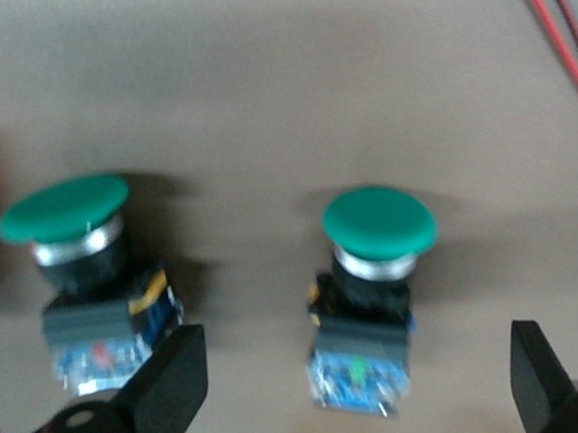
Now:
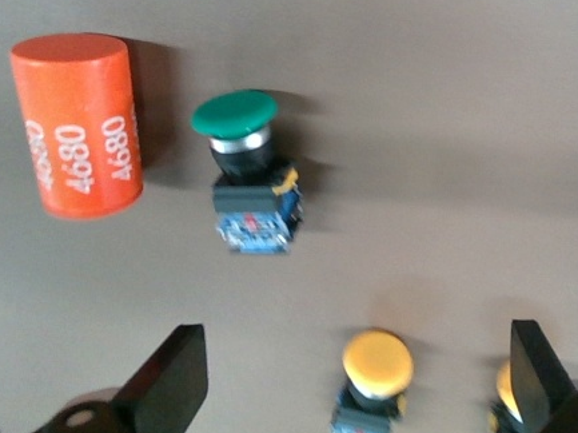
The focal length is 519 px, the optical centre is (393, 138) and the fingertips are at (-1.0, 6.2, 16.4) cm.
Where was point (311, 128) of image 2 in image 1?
[183, 216]
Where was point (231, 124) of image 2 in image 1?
[61, 223]
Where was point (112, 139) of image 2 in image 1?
out of view
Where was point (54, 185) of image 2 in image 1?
out of view
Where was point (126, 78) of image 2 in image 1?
out of view
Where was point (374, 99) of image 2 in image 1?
[261, 170]
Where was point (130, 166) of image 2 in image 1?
out of view
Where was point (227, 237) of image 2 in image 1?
[71, 378]
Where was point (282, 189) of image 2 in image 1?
[145, 303]
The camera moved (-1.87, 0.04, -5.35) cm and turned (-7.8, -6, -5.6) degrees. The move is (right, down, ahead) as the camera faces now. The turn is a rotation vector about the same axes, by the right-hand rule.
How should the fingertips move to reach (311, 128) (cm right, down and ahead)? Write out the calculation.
In image 1: (183, 216)
Lens distortion: small
With the camera's turn undone = (183, 216) rotated by (7.8, 6, 5.6) degrees = (242, 126)
Parallax in x = 242 - 311 = -69 px
Pixels from centre = 242 - 393 = -151 px
Depth = (focal length · move right - pixels from centre · move ahead) / parallax = (519 · (-1.87) - (-151) · (-5.35)) / (-69) = (-970.53 - 807.85) / (-69) = -1778.38 / (-69) = 25.8 cm
Right of the camera = (x - centre x) · depth / focal length = (311 - 393) · 25.8 / 519 = -4.1 cm
Down from the camera = (y - centre y) · depth / focal length = (128 - 138) · 25.8 / 519 = -0.5 cm
From the fingertips = (right, down, depth) - fingertips = (-4.1, -0.5, 25.8) - (-1.0, 6.2, 16.4) = (-3.1, -6.7, 9.4) cm
Between the fingers? no
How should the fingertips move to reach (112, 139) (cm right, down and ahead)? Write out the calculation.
In image 1: out of view, so can't triangulate
Depth ≈ 24.4 cm
Right of the camera = (x - centre x) · depth / focal length = (112 - 393) · 24.4 / 519 = -13.2 cm
Down from the camera = (y - centre y) · depth / focal length = (139 - 138) · 24.4 / 519 = 0.0 cm
From the fingertips = (right, down, depth) - fingertips = (-13.2, 0.0, 24.4) - (-1.0, 6.2, 16.4) = (-12.2, -6.2, 8.0) cm
Between the fingers? no
